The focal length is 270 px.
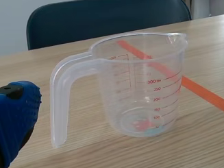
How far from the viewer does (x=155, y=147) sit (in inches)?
9.81

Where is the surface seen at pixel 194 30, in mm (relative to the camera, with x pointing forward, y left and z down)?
(632, -195, -125)

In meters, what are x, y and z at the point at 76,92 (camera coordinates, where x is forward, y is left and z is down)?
(0.384, 0.050, 0.012)

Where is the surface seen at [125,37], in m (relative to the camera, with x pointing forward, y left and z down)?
(0.287, -0.015, -0.049)

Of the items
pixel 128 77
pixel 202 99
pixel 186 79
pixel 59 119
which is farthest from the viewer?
pixel 186 79

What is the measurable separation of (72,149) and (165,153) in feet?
0.291

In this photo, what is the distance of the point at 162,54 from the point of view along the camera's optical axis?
0.925ft

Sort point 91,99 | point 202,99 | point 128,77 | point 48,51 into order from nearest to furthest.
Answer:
point 128,77 → point 202,99 → point 91,99 → point 48,51

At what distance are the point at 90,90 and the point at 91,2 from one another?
426mm

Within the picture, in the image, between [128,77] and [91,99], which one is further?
[91,99]

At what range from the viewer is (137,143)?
259mm

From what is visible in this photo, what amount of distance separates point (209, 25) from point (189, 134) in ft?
1.547

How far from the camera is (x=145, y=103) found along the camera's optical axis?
239 mm

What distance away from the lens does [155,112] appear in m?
0.247

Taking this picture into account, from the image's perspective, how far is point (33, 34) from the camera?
67.6 cm

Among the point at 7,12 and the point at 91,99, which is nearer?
the point at 91,99

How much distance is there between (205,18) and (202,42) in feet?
0.764

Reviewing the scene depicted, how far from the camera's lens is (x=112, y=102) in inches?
9.96

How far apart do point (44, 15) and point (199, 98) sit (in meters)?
0.496

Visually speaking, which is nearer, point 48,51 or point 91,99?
point 91,99

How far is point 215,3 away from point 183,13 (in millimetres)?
1661

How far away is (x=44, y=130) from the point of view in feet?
0.979

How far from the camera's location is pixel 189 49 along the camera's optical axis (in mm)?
506
